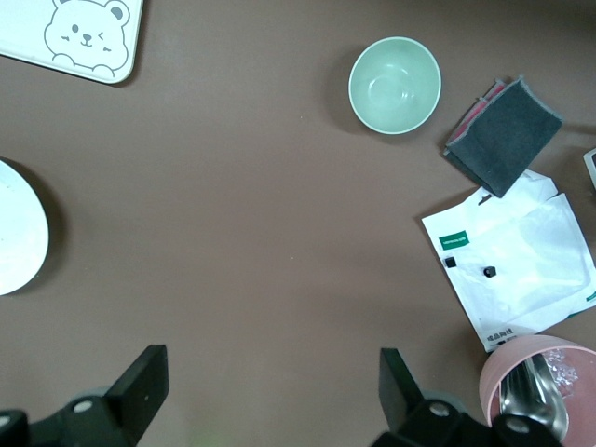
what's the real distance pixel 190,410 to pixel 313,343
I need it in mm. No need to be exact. 251
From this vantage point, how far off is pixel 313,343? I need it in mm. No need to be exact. 601
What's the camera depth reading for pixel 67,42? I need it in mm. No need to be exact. 500
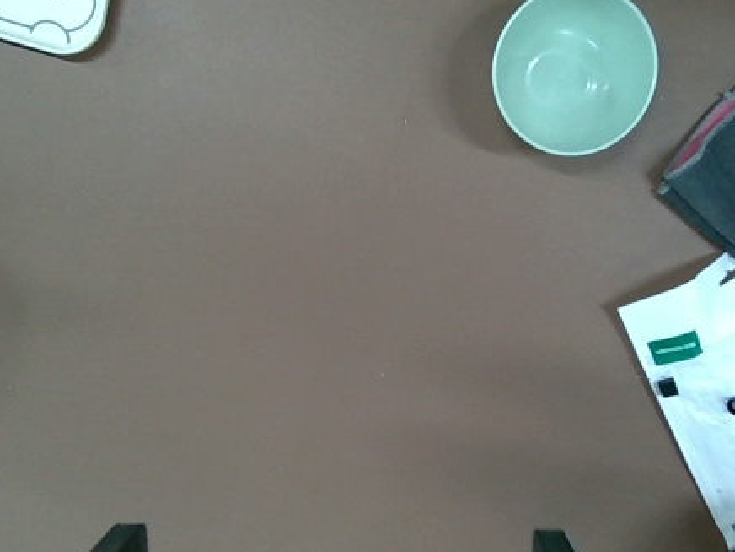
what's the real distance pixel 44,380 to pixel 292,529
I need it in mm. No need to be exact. 258
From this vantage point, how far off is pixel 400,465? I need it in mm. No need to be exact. 581
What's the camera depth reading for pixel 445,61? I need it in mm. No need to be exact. 526
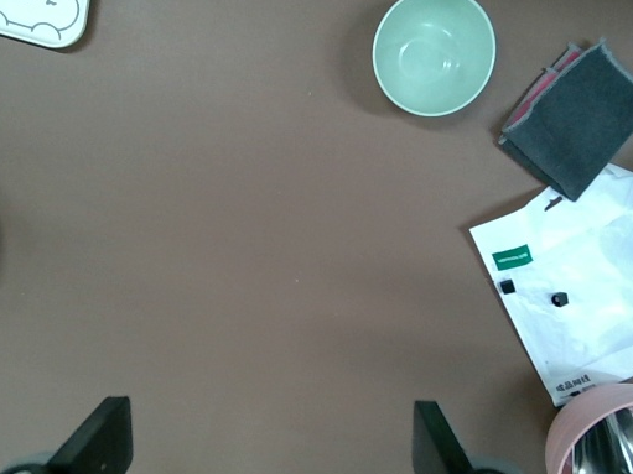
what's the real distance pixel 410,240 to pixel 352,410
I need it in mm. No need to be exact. 229
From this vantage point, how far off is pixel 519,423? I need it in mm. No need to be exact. 615
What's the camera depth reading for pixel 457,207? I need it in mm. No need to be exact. 554
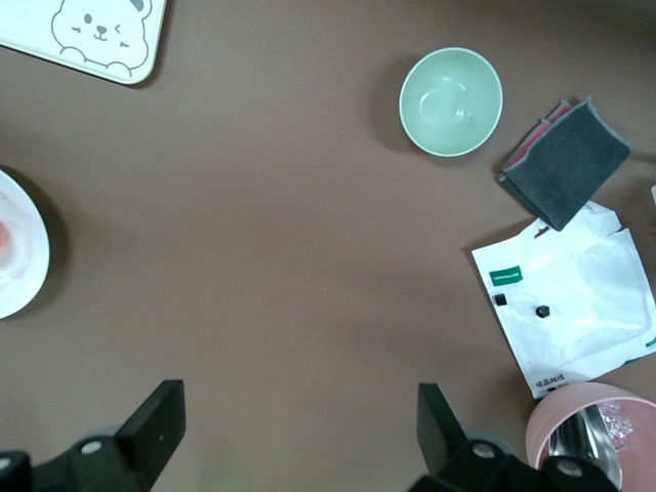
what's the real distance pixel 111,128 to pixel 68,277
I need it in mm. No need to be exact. 217
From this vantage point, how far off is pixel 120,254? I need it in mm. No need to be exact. 544
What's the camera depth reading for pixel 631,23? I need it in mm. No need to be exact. 489
